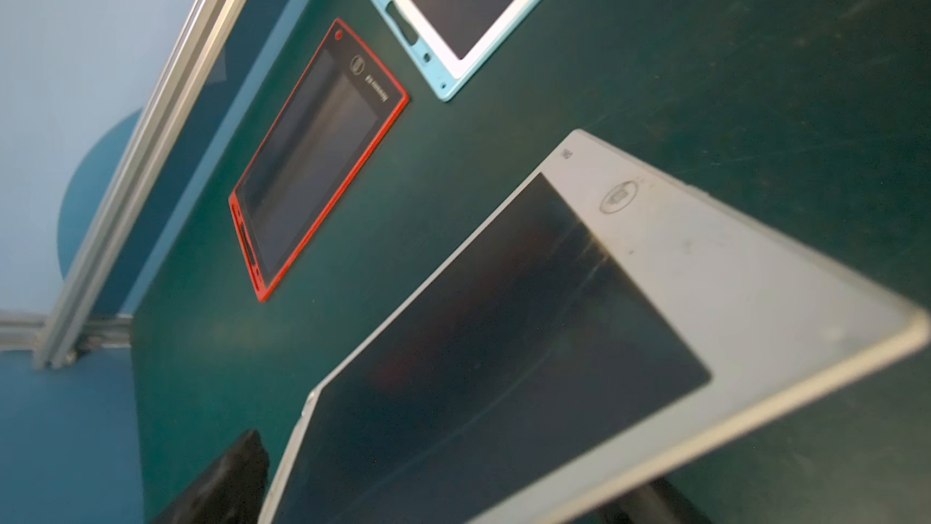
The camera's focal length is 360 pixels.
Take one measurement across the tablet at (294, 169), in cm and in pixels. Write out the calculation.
Actual span ≈ 22.5 cm
Edges: (241, 245), (375, 56)
Apparent span = √((375 − 241)² + (245 − 56)²) = 232 px
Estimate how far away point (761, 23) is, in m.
0.151
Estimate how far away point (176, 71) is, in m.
0.345
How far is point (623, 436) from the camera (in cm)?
6.8
